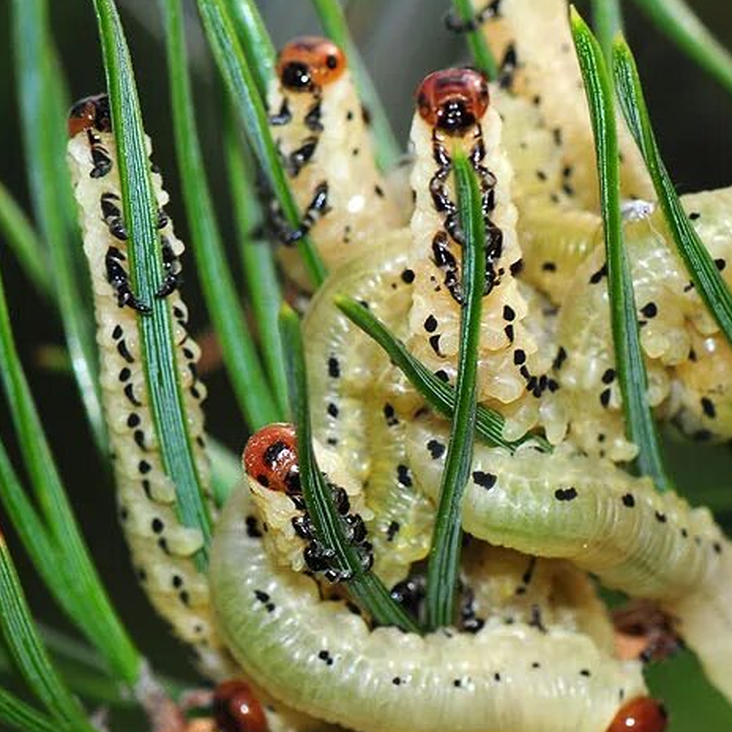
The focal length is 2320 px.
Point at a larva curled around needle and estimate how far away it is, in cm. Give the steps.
Location: (128, 388)
Endpoints: (90, 97), (205, 675)
Span in the image = sqrt((205 - 90)^2 + (675 - 97)^2) = 589 px
Real span: about 2.1 cm
Depth = focal length * real span / span in the image = 2320 * 2.1 / 589 = 8.3 cm
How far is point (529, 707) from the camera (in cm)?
8.0
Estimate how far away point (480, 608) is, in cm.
8.3
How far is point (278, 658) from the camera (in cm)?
7.8
